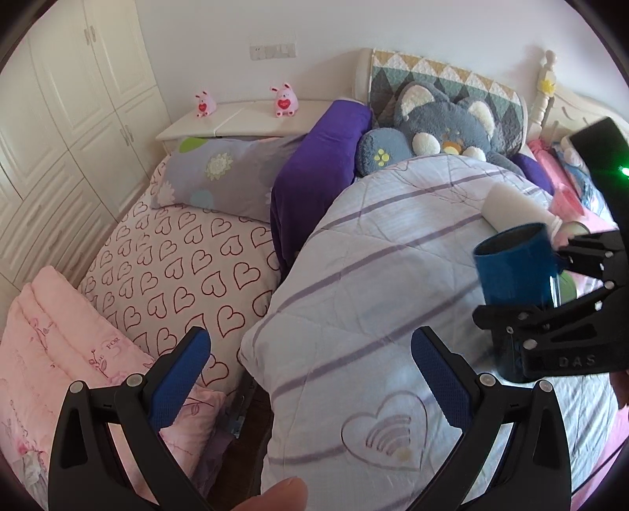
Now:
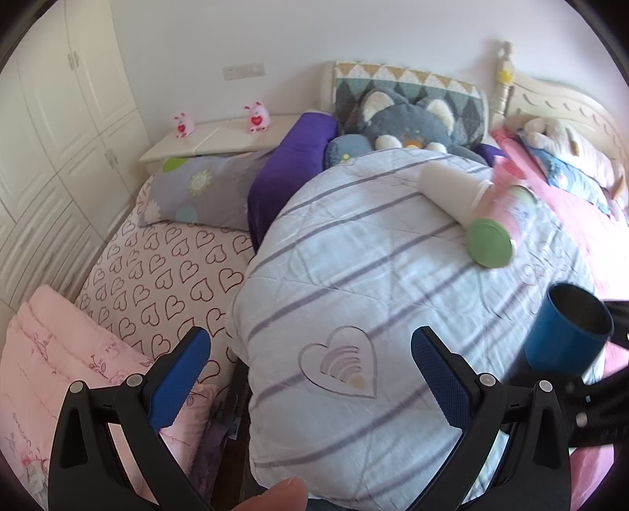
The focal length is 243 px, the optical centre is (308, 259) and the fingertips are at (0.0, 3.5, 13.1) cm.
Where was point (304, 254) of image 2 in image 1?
[352, 290]
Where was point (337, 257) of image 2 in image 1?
[392, 297]
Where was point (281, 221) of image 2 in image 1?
[321, 238]
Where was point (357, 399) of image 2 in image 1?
[400, 472]
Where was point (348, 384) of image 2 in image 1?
[393, 457]
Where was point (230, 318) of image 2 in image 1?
[249, 345]
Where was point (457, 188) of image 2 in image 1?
[520, 215]
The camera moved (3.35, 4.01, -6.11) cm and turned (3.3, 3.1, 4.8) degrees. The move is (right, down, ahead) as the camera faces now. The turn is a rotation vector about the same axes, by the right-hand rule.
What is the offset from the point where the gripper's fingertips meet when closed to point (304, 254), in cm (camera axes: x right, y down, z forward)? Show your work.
In image 1: (352, 290)
Lens distortion: small
Corrected for the turn = (352, 290) rotated by (-3.3, -3.1, -4.8) degrees = (342, 301)
Parallax in y = 301 − 254 = 47 px
Pixels from centre = 301 − 259 = 42 px
Depth = (focal length × move down − pixels from centre × move ahead) / parallax = (243 × 4.01 − 42 × (-6.11)) / 47 = (974.43 − (-256.62)) / 47 = 1231.05 / 47 = 26.2 cm
Right of the camera ≈ -0.5 cm
Down from the camera ≈ -0.4 cm
Offset = (right, down, depth) − fingertips = (-0.5, -0.4, 26.2) − (0.0, 3.5, 13.1) = (-0.5, -3.9, 13.1) cm
Between the fingers? no
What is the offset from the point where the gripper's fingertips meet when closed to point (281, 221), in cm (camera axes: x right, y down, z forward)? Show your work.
In image 1: (321, 238)
Lens distortion: small
Corrected for the turn = (321, 238) rotated by (-3.3, -3.1, -4.8) degrees = (307, 252)
Parallax in y = 252 − 221 = 31 px
Pixels from centre = 252 − 259 = -7 px
Depth = (focal length × move down − pixels from centre × move ahead) / parallax = (243 × 4.01 − (-7) × (-6.11)) / 31 = (974.43 − 42.77) / 31 = 931.66 / 31 = 30.1 cm
Right of the camera ≈ -3.5 cm
Down from the camera ≈ -4.6 cm
Offset = (right, down, depth) − fingertips = (-3.5, -4.6, 30.1) − (0.0, 3.5, 13.1) = (-3.5, -8.1, 17.0) cm
Between the fingers? no
